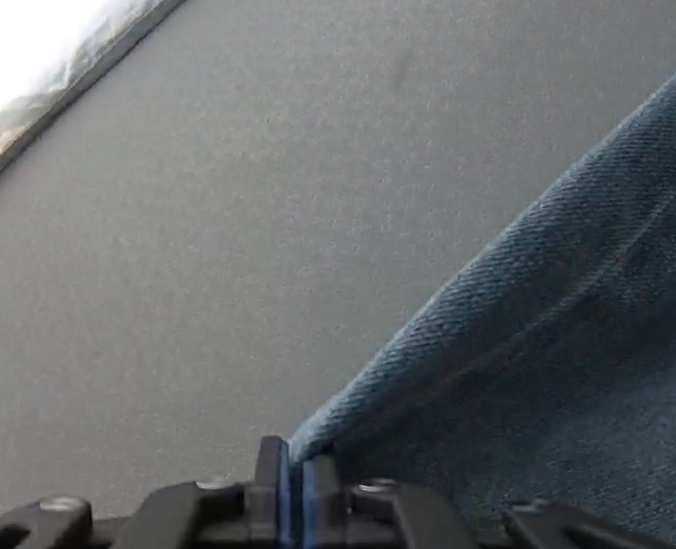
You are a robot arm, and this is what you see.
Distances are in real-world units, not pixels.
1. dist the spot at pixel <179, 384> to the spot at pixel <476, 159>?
about 8.4 in
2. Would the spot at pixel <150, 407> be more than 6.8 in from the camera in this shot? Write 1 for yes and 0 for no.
1
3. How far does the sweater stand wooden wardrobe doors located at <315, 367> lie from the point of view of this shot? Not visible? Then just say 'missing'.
missing
